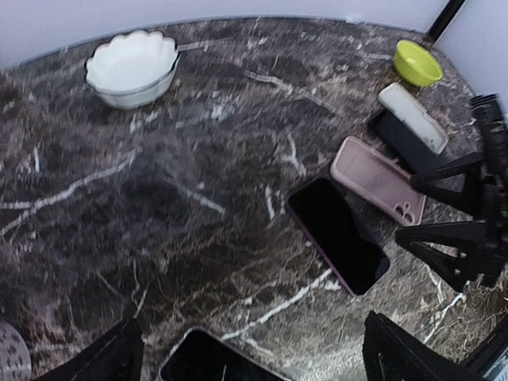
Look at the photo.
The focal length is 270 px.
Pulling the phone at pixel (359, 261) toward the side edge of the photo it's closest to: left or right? right
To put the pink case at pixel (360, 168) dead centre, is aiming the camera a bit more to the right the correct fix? yes
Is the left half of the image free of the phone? yes
